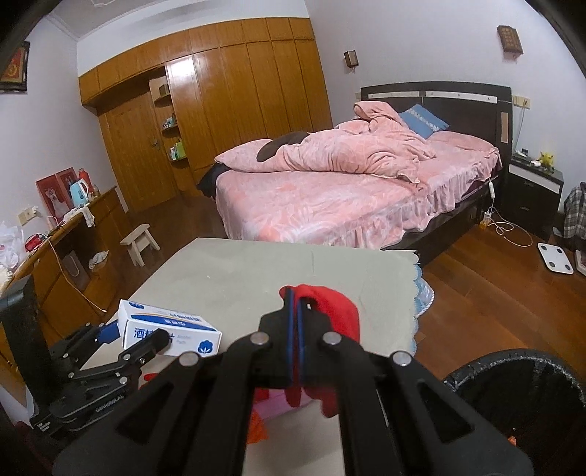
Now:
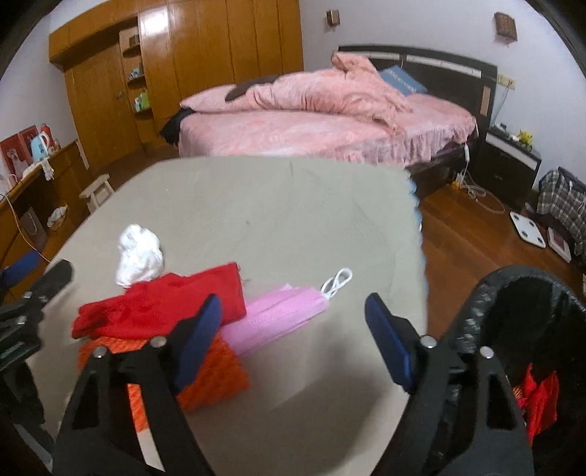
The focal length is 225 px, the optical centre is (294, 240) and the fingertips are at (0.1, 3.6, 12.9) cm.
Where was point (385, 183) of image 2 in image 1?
[393, 276]
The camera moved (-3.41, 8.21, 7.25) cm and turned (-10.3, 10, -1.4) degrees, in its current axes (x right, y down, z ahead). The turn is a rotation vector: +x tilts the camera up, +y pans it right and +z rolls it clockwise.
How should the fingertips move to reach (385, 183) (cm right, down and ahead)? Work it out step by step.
Same point in image 1: (393, 276)
Lens distortion: too large to triangulate
Depth ≈ 31.4 cm
Right of the camera ≈ 13.9 cm
Down from the camera ≈ -8.6 cm
Offset = (right, down, depth) - fingertips = (13.9, -8.6, 31.4) - (0.1, 3.6, 12.9) = (13.8, -12.2, 18.5) cm
Between the fingers? no
